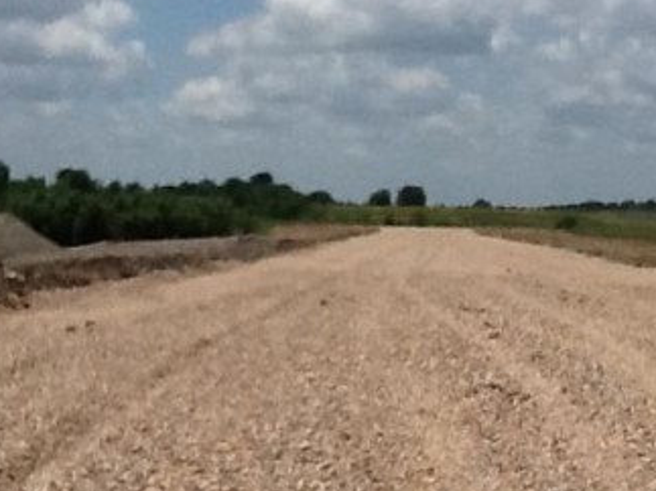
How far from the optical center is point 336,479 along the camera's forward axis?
1177cm

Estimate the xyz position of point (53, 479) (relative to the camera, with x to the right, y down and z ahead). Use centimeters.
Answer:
(-192, 165, 1177)

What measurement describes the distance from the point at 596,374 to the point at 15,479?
680 cm

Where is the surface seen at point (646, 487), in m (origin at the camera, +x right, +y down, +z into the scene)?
(2.18, 1.66, 11.19)

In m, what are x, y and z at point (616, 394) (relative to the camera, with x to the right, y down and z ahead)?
(2.65, 1.37, 15.14)

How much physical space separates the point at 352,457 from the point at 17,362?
6180 millimetres

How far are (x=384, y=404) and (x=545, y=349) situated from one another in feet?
14.4

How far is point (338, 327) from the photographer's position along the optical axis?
22692 millimetres

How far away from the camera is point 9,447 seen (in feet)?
42.2

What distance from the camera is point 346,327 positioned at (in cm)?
2264

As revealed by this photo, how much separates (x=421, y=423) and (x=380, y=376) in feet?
9.71

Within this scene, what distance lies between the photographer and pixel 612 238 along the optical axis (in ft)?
238

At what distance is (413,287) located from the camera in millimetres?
31749

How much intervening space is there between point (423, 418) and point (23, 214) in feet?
192

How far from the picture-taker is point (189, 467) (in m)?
12.2

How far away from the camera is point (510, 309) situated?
83.0ft

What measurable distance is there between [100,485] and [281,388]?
15.4 ft

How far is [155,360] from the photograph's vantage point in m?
18.4
